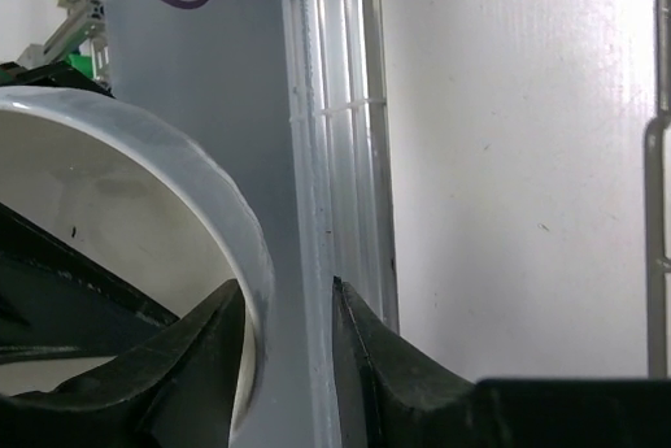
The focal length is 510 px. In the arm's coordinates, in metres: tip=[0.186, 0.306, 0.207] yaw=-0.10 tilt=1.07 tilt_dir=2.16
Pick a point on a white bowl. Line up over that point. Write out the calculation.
White bowl: at (82, 162)
Where the gripper would land: (572, 230)
Offset right in the image ~ -0.027 m
Offset up in the image ~ 0.038 m
Image right, in the arm's axes = (cos(yaw), sin(yaw)) = (cos(-0.10), sin(-0.10)) = (0.995, -0.100)
Image up, in the arm's axes = (-sin(yaw), cos(yaw)) = (0.100, 0.995)
Move = offset right * image right + offset up * image up = -0.027 * (0.995, -0.100) + 0.038 * (0.100, 0.995) = (-0.023, 0.041) m
Target = tip + move = (0.186, 0.306) + (-0.023, 0.041) = (0.163, 0.347) m
Distance to move = sqrt((-0.023)**2 + 0.041**2) = 0.047 m
Lined up to begin with (within 0.02 m)? 0.047 >= 0.02, so no
